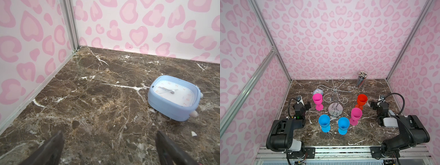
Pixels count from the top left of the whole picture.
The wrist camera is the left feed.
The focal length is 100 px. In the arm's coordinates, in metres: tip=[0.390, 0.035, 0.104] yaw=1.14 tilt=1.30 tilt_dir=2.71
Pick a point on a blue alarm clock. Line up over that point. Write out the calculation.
Blue alarm clock: at (173, 98)
Where the gripper would land: (106, 160)
Offset right in the image ≈ 0.142 m
Offset up in the image ≈ 0.093 m
Image right, in the arm's axes = (cos(yaw), sin(yaw)) = (cos(1.14), sin(1.14)) = (0.418, 0.909)
Image up, in the arm's axes = (-sin(yaw), cos(yaw)) = (-0.909, 0.418)
Move = offset right × image right + offset up × image up = 0.142 × (0.418, 0.909) + 0.093 × (-0.909, 0.418) = (-0.025, 0.168) m
Goal = tip + move = (0.390, 0.035) + (-0.025, 0.168) = (0.365, 0.203) m
Length of the move = √((-0.025)² + 0.168²) = 0.170 m
Lined up before moving (within 0.02 m)? 0.170 ≥ 0.02, so no
